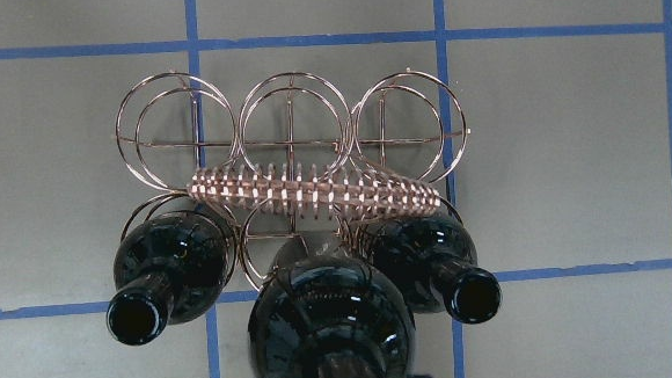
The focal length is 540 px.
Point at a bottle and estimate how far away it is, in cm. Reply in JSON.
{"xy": [172, 262], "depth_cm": 31.4}
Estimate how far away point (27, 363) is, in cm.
49.5
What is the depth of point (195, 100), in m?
0.499
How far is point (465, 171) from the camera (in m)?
0.524
